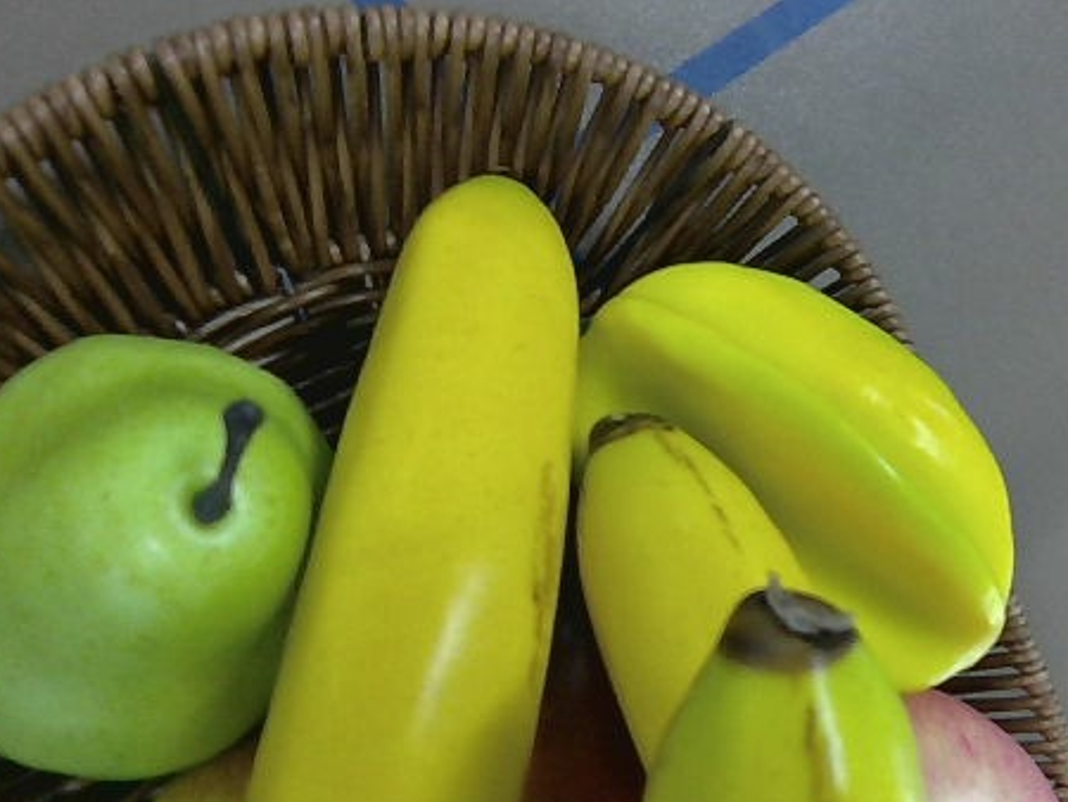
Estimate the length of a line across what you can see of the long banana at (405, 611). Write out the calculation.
Actual size ~ 3.7 cm
Opposite edges: (302, 587), (547, 645)
Size in pixels = sqrt((547 - 302)**2 + (645 - 587)**2) = 252 px
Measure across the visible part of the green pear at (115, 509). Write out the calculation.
Actual size ~ 6.9 cm
Opposite edges: (50, 769), (158, 341)
Size in pixels = sqrt((158 - 50)**2 + (769 - 341)**2) = 441 px
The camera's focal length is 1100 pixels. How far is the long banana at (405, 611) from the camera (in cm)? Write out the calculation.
Distance from the camera = focal length * actual size / size in pixels = 1100 * 3.7 / 252 = 16.2 cm
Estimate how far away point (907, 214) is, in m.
0.297
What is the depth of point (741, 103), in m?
0.278
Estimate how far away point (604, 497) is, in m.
0.174
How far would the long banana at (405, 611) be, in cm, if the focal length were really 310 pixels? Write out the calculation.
Distance from the camera = focal length * actual size / size in pixels = 310 * 3.7 / 252 = 4.6 cm
